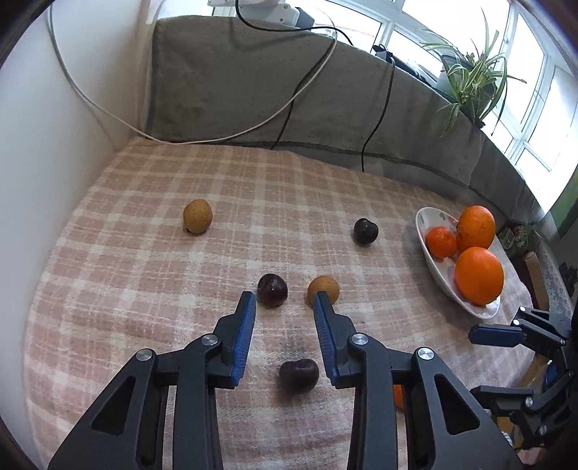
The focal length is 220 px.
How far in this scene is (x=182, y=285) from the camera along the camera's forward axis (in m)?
0.15

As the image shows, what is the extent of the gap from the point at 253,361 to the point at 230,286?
6.0cm

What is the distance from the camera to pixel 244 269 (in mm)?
177

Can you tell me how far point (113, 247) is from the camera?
0.15m

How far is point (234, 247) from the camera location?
188 millimetres

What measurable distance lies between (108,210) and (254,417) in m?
0.23

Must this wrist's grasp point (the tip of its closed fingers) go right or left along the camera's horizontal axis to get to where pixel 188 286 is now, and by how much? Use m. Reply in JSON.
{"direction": "left", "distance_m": 0.071}

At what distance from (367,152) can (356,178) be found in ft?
0.22

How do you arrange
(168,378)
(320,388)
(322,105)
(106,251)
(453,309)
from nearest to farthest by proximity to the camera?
(168,378)
(320,388)
(106,251)
(453,309)
(322,105)

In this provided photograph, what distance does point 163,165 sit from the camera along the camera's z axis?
0.779 ft

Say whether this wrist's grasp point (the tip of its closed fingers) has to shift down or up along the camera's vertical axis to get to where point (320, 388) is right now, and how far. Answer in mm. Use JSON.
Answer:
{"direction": "down", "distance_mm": 66}

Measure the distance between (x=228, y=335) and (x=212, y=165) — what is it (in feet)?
0.76

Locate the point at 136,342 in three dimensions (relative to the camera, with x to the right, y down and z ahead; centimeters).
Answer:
(-9.8, 6.8, 11.2)

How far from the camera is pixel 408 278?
217 millimetres

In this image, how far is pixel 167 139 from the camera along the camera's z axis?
0.964 feet

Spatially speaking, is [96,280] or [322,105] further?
[322,105]

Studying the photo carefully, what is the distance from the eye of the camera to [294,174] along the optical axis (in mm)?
285

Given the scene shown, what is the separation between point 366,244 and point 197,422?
22.9cm

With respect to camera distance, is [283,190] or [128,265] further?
[283,190]

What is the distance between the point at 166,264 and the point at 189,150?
0.18 meters

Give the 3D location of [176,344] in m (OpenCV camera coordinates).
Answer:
(-0.071, 0.068, 0.121)

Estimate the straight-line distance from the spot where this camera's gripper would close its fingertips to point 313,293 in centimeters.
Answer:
4.1

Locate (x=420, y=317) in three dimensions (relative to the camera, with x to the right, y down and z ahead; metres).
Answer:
(0.135, 0.077, 0.183)

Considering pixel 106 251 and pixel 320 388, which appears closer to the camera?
pixel 320 388

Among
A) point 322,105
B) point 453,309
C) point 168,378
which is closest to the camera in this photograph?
point 168,378

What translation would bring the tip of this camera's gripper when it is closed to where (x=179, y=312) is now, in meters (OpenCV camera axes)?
(-0.073, 0.015, 0.007)

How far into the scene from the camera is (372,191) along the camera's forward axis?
0.32 metres
